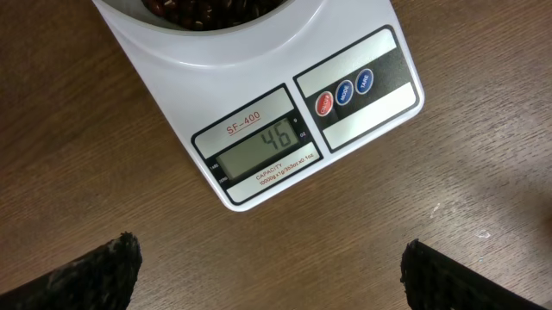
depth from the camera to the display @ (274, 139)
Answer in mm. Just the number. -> 180
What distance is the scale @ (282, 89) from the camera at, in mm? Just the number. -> 172
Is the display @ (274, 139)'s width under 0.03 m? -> Yes.
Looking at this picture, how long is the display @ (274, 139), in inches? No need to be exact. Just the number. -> 2
